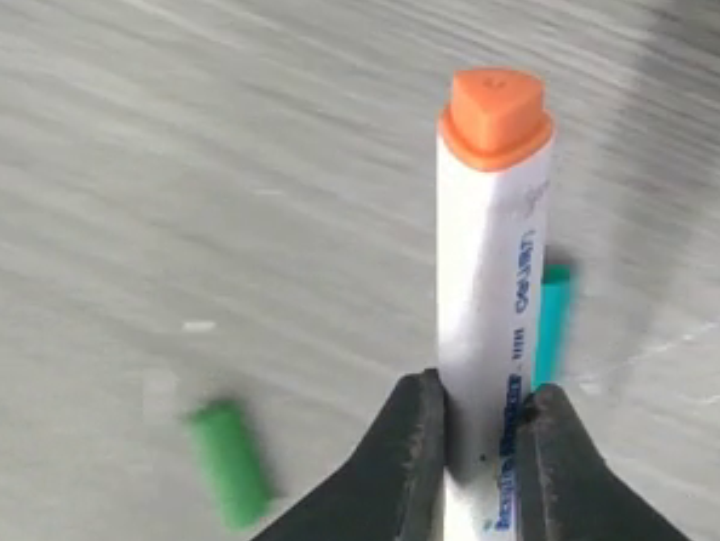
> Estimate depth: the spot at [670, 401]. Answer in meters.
0.225 m.
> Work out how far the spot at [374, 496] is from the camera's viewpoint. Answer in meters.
0.100 m.
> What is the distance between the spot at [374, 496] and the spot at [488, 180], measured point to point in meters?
0.034 m.
